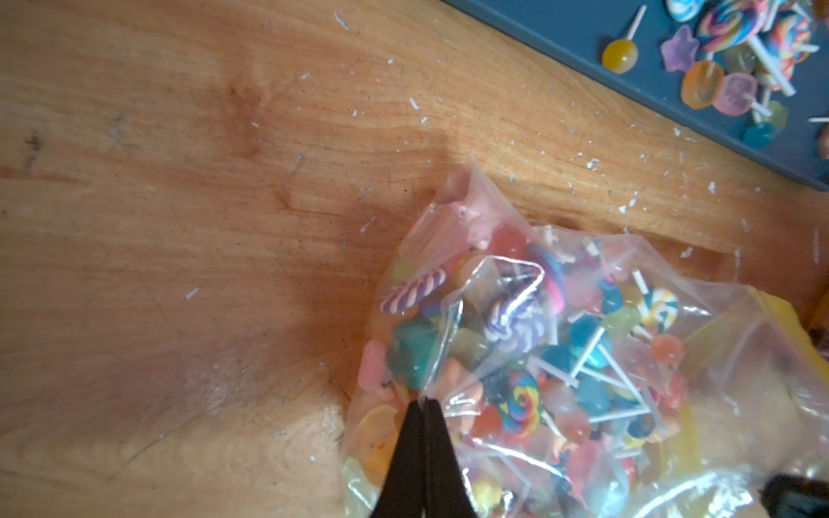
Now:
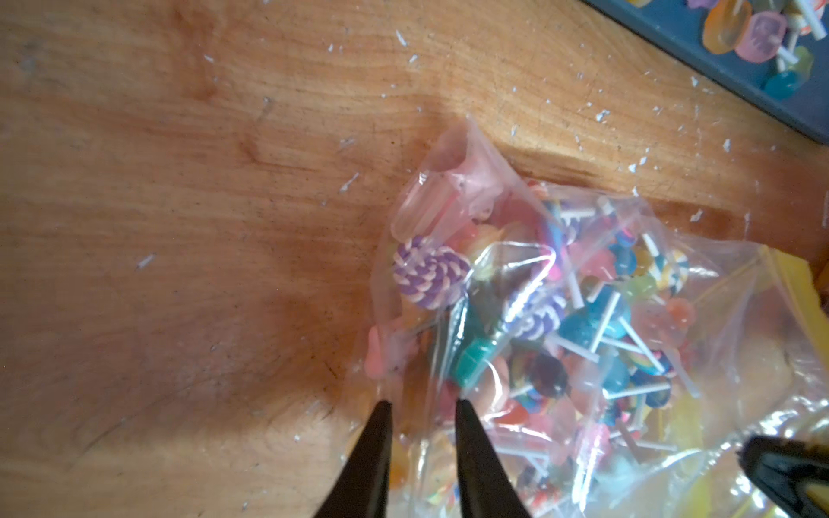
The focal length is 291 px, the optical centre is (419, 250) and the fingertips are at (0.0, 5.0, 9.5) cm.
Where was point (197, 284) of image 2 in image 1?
[233, 314]
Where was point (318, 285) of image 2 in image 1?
[337, 315]
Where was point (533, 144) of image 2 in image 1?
[530, 189]
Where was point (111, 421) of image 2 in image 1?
[151, 437]
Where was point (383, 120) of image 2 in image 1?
[397, 171]
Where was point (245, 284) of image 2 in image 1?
[273, 314]
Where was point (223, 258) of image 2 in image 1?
[256, 291]
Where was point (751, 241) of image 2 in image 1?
[740, 282]
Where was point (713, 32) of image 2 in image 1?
[690, 91]
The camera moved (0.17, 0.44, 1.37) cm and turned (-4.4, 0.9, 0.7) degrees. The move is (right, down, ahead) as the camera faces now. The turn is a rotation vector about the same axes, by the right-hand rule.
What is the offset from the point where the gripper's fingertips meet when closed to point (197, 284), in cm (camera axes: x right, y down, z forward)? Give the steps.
In image 1: (233, 314)
Lens distortion: small
Corrected for the turn = (233, 314) rotated by (4.4, -0.9, -0.7) degrees = (230, 294)
Shift in x = 230 - 197 = 33 px
Pixels from centre = 230 - 419 = -189 px
Depth = (focal length * move right - pixels from centre * move ahead) / shift = (291 * 0.17 - (-189) * 1.37) / 33 = (49.47 - (-258.93)) / 33 = 308.4 / 33 = 9.3 cm
Right of the camera = (x - centre x) * depth / focal length = (197 - 419) * 9.3 / 291 = -7.1 cm
Down from the camera = (y - centre y) * depth / focal length = (284 - 250) * 9.3 / 291 = 1.1 cm
Offset = (right, down, depth) - fingertips = (-7.1, 1.1, 9.3) - (0.0, 5.0, 9.5) = (-7.1, -3.9, -0.2) cm
Between the fingers? no
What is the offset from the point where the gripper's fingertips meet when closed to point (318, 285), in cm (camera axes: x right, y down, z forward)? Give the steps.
In image 1: (337, 315)
Lens distortion: small
Corrected for the turn = (337, 315) rotated by (4.4, -0.9, -0.7) degrees = (334, 293)
Shift in x = 334 - 318 = 16 px
Pixels from centre = 334 - 419 = -85 px
Depth = (focal length * move right - pixels from centre * move ahead) / shift = (291 * 0.17 - (-85) * 1.37) / 16 = (49.47 - (-116.45)) / 16 = 165.92 / 16 = 10.4 cm
Right of the camera = (x - centre x) * depth / focal length = (318 - 419) * 10.4 / 291 = -3.6 cm
Down from the camera = (y - centre y) * depth / focal length = (285 - 250) * 10.4 / 291 = 1.3 cm
Offset = (right, down, depth) - fingertips = (-3.6, 1.3, 10.4) - (0.0, 5.0, 9.5) = (-3.6, -3.7, 0.9) cm
Between the fingers? no
